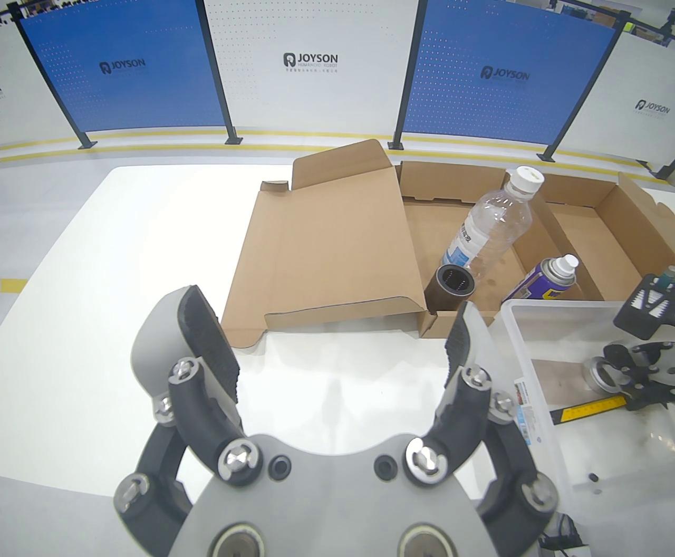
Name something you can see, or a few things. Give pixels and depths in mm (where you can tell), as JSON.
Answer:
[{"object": "clear bottle", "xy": [490, 222]}, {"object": "black cylinder", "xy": [451, 287]}, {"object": "spray can", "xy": [548, 276], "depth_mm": 289}]

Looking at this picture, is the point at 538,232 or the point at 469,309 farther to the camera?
the point at 538,232

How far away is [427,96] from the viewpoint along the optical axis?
1985 millimetres

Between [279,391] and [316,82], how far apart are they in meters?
2.405

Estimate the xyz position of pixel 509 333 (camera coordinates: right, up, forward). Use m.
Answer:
(0.178, -0.044, 0.247)

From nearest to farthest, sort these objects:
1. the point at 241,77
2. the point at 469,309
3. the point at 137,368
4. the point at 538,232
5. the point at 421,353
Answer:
the point at 137,368 < the point at 469,309 < the point at 421,353 < the point at 538,232 < the point at 241,77

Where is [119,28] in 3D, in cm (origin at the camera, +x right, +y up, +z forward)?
(-154.6, 190.0, 160.8)

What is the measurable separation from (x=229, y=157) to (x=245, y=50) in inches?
30.62

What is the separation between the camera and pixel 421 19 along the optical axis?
159.0 cm

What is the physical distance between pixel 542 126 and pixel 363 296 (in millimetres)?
2922

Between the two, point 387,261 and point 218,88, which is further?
point 218,88

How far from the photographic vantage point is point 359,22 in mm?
1632

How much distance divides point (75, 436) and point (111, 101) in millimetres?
3017

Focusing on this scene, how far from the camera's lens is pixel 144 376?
92 millimetres

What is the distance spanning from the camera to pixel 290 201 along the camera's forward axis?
1.584 ft

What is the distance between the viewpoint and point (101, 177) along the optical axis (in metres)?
2.021

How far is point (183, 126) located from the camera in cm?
222.2

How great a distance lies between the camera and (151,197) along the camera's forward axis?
50.5 centimetres
